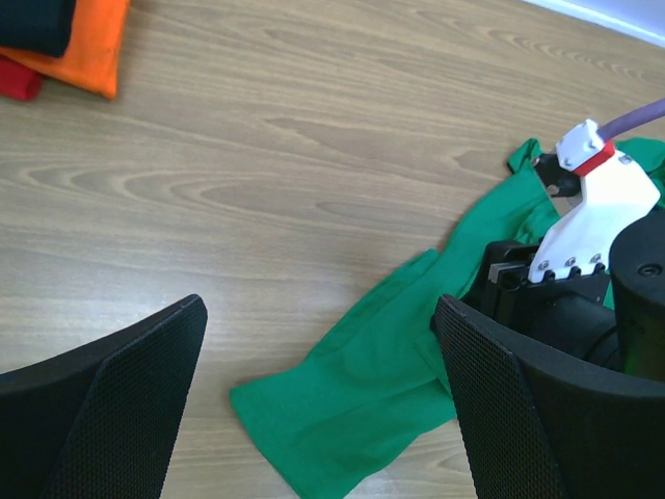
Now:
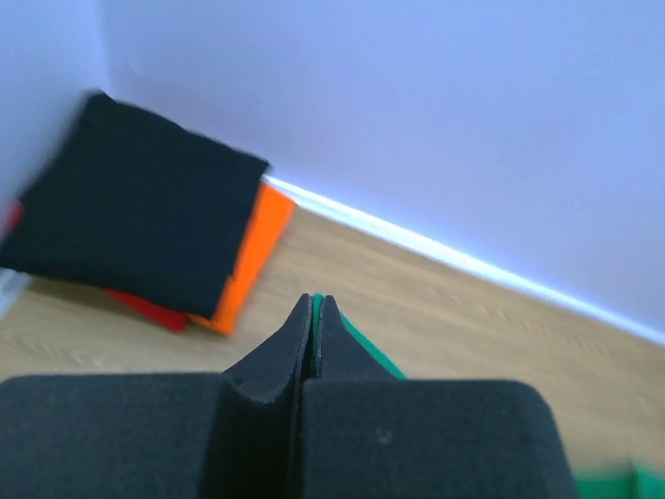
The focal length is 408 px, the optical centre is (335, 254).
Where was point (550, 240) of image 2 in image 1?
out of view
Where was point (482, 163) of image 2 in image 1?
out of view
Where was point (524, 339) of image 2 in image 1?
[541, 68]
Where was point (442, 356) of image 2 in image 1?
[437, 98]
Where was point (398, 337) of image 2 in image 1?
[374, 78]
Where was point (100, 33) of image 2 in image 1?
out of view
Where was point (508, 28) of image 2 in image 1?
out of view
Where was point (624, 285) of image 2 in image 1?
out of view
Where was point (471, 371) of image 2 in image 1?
[477, 114]
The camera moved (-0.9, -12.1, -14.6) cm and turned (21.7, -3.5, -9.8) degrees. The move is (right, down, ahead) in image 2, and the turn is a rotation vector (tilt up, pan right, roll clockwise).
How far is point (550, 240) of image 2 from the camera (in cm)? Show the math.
Same point in image 1: out of view, so can't triangulate
Depth by eye ≈ 63.9 cm
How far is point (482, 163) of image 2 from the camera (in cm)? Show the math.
Same point in image 1: out of view, so can't triangulate
Depth by eye ≈ 55.6 cm
